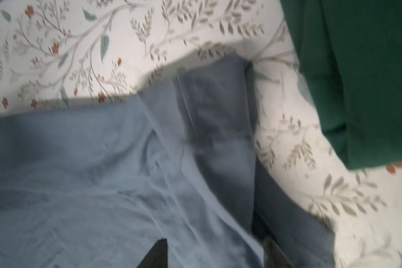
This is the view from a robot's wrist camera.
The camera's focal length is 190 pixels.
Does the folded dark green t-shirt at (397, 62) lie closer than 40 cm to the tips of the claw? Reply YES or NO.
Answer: YES.
